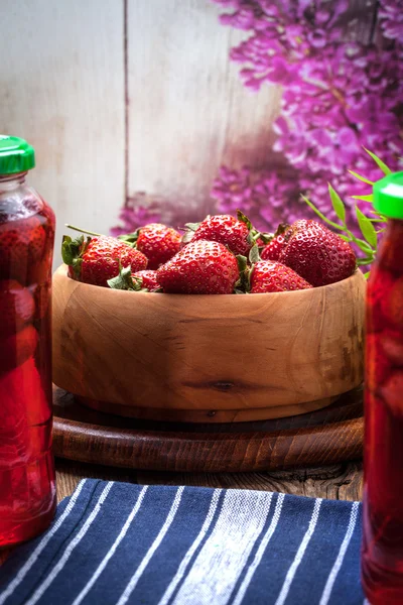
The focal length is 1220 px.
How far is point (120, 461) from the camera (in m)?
0.624
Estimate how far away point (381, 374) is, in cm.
49.8
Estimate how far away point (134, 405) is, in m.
0.639
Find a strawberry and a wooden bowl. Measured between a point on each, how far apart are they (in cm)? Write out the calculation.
Strawberry: at (99, 258), depth ≈ 66.5 cm
Wooden bowl: at (208, 350), depth ≈ 62.3 cm
Gap across the image ≈ 7.6 cm
Depth gap = 66.5 - 62.3 = 4.2 cm
Distance = √(gap across the image² + depth gap²) = √(7.6² + 4.2²) = 8.7 cm
